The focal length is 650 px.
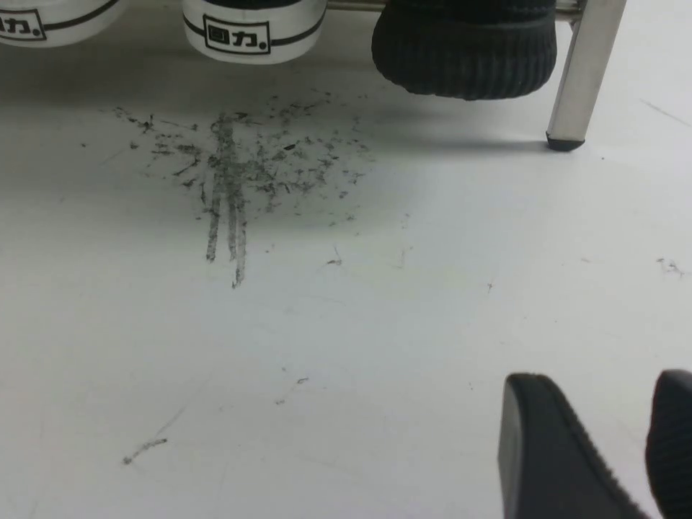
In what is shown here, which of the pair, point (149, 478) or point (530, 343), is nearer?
point (149, 478)

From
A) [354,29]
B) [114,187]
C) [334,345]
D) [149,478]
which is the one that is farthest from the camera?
[354,29]

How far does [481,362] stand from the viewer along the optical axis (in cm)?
26.8

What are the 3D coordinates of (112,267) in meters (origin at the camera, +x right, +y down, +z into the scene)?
(-0.108, 0.004, 0.301)

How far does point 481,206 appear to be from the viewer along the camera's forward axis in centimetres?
34.4

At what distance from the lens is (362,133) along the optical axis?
0.391 metres

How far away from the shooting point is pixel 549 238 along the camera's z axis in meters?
0.326

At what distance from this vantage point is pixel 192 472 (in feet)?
0.747

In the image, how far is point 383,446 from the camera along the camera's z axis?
0.238 metres

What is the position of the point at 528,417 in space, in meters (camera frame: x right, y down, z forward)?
(0.027, 0.024, 0.099)

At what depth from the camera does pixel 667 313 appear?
11.46 inches

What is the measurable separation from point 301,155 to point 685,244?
203 mm

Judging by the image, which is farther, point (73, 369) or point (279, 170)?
point (279, 170)

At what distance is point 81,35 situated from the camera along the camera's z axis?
12.58 inches

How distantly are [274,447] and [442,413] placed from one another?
0.065 metres

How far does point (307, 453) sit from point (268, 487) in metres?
0.019

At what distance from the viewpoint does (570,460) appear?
0.087 meters

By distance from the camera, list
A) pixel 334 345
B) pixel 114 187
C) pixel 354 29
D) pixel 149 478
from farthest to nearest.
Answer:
pixel 354 29
pixel 114 187
pixel 334 345
pixel 149 478

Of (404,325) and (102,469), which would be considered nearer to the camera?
(102,469)

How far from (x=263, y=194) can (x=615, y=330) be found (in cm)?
18.3

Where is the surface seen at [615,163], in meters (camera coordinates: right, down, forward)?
(0.152, -0.054, 0.376)

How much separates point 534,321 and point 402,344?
6.0cm

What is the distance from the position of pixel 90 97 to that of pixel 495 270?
10.82 inches
